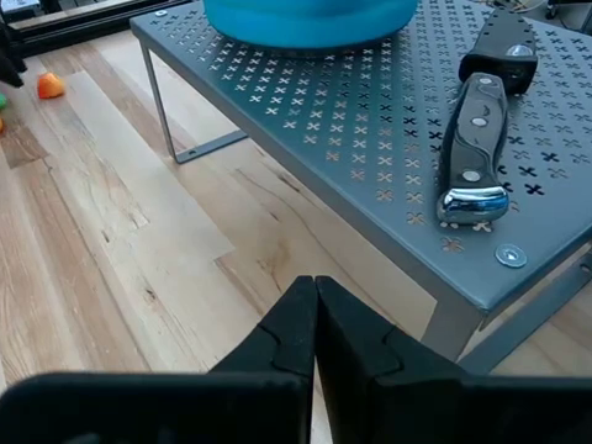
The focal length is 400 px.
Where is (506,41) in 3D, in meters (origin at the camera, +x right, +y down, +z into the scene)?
(0.114, -0.098, 0.220)

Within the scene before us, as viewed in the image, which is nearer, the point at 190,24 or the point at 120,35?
the point at 190,24

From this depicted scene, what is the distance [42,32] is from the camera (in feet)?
2.020

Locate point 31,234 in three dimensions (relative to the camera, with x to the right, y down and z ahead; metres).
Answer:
(-0.229, 0.011, 0.331)

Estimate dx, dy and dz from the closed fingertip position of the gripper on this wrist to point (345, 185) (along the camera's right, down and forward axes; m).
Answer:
(0.015, -0.034, 0.052)

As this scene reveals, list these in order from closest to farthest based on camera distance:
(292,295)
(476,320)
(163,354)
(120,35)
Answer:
(292,295)
(476,320)
(163,354)
(120,35)

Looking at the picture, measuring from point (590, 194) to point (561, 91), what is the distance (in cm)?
8.1

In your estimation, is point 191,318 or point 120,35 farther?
point 120,35

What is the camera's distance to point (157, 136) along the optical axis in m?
0.432

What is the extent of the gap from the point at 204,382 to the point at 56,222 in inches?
14.52

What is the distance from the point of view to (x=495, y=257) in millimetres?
134

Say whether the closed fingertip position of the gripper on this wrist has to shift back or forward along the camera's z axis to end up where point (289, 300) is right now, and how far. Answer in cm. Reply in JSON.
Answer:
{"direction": "back", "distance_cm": 2.4}

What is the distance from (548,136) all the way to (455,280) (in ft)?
0.320

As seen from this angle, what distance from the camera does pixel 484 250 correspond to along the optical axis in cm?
13.6

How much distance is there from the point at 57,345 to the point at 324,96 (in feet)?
0.774

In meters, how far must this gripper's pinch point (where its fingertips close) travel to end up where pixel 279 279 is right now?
0.190

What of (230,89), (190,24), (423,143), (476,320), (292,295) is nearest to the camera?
(292,295)

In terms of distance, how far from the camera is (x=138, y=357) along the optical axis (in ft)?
0.832

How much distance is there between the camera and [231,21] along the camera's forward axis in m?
0.237

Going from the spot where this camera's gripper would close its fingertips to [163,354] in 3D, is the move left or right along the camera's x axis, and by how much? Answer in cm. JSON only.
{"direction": "left", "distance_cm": 9.2}

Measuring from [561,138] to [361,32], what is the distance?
4.66 inches

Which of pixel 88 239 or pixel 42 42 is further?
pixel 42 42

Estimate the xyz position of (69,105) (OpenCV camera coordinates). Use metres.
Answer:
(-0.285, -0.147, 0.486)

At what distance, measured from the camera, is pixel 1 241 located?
1.069 feet

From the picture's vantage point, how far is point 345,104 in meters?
0.207

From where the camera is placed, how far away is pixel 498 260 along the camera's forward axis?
0.436 feet

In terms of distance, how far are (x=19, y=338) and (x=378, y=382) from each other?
294 mm
